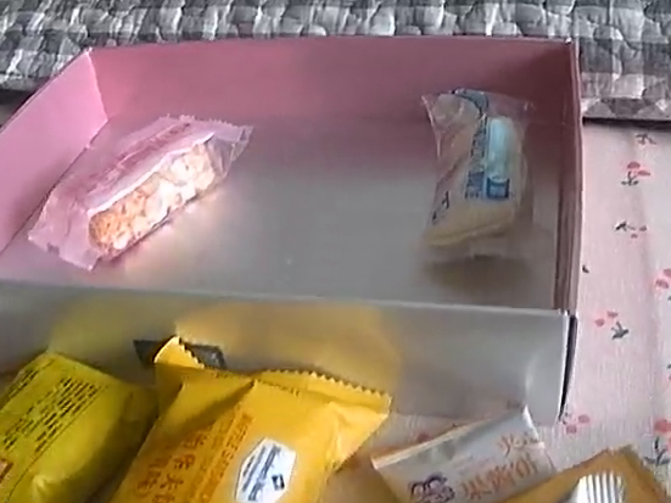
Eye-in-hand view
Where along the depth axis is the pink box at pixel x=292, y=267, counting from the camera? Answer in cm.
36.6 cm
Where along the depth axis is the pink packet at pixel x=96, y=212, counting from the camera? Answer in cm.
36.7 cm
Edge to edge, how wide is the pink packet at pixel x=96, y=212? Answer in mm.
40 mm
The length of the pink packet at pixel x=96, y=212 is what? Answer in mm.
97 mm
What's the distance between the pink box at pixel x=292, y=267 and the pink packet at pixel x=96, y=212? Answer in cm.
8.5 cm
